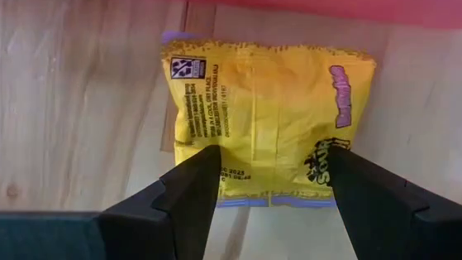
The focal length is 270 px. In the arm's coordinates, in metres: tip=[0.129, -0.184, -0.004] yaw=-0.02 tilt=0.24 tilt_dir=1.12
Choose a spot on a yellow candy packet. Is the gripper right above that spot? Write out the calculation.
Yellow candy packet: at (268, 123)
Going straight down, the gripper lands at: (277, 160)
Offset right in the image ≈ -0.005 m
Offset up in the image ≈ 0.016 m
Image right, in the arm's axes = (cos(yaw), sin(yaw)) = (cos(-0.02), sin(-0.02)) = (1.000, -0.020)
Image up, in the arm's axes = (-sin(yaw), cos(yaw)) = (0.020, 1.000)
Move = offset right * image right + offset up * image up = -0.005 * (1.000, -0.020) + 0.016 * (0.020, 1.000) = (-0.005, 0.016) m
Goal = tip + move = (0.129, -0.184) + (-0.005, 0.016) = (0.124, -0.168) m
Distance to move = sqrt((-0.005)^2 + 0.016^2) = 0.017 m
Lined up (within 0.02 m)? 0.017 < 0.02, so yes
